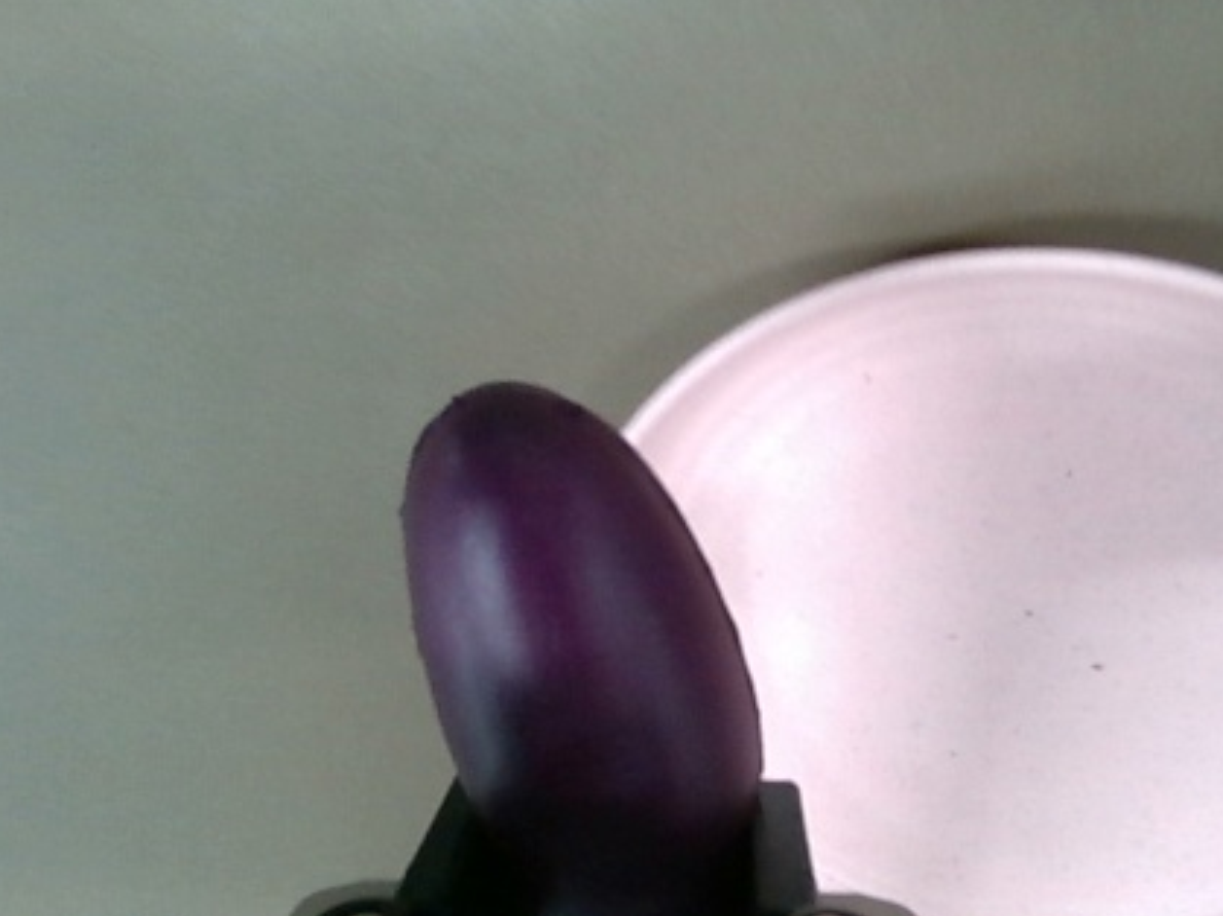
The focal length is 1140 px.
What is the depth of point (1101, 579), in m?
0.23
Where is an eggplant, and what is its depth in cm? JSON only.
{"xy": [573, 622], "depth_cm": 12.5}
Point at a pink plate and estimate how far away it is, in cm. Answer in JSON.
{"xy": [1163, 628], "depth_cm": 23.0}
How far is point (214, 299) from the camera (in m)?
0.27
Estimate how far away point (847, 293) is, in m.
0.20
